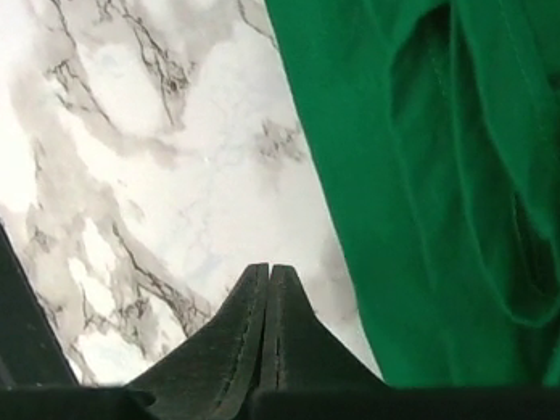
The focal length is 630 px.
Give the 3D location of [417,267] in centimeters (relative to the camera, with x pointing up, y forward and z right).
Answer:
(-1.4, 15.8, 3.5)

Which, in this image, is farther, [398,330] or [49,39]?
[49,39]

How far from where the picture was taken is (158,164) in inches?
8.70

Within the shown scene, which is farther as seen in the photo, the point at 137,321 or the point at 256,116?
the point at 137,321

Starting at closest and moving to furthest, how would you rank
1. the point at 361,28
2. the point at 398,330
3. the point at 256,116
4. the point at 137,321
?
the point at 361,28 → the point at 398,330 → the point at 256,116 → the point at 137,321

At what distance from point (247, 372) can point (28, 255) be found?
209 millimetres

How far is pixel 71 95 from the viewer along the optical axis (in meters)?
0.229

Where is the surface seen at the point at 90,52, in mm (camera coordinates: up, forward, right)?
(54, 218, -65)

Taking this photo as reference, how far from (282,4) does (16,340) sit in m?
0.212

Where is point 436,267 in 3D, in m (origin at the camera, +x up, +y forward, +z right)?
(-0.013, 0.146, 0.036)

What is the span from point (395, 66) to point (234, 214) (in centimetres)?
9.7

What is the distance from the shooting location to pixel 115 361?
26.7 centimetres

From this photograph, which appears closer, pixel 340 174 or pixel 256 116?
pixel 340 174

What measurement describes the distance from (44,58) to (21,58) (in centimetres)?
1.1

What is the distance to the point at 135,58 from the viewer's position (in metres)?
0.210

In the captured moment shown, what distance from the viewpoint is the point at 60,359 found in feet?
0.928

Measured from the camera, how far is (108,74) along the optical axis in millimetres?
218

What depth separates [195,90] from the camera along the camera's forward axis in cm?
20.4

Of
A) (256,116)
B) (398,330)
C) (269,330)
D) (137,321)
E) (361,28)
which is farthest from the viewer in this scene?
(137,321)

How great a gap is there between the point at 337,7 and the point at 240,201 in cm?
8.0

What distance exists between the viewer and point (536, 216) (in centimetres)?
12.0

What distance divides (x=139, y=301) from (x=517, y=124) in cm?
16.9

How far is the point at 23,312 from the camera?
0.284 metres
